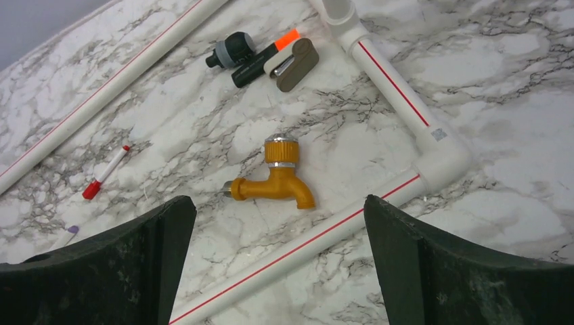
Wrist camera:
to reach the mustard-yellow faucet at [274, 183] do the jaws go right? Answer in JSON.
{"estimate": false}

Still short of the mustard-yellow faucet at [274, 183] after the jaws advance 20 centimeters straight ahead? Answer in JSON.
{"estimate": false}

